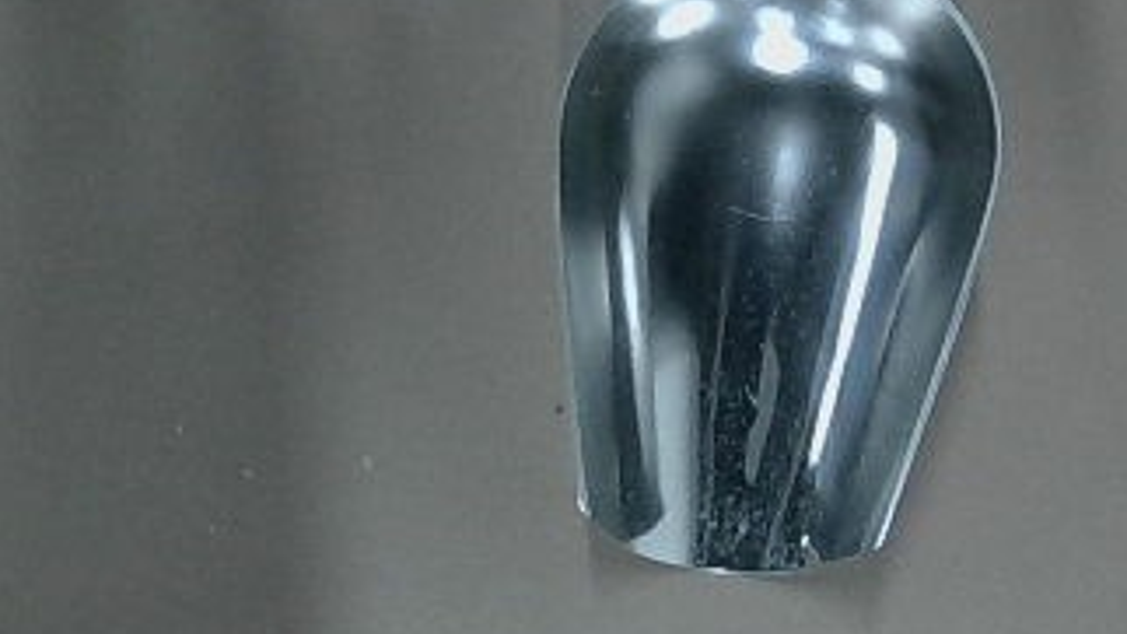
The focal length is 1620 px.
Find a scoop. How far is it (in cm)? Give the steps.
Pixel: (782, 138)
Edge pixels: (600, 26), (967, 26)
Span in the image = 967 - 600 = 367 px
True span ~ 7.9 cm
Depth = focal length * true span / span in the image = 1620 * 7.9 / 367 = 34.9 cm
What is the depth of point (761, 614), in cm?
38.4
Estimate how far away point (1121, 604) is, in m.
0.392
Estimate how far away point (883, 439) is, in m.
0.366
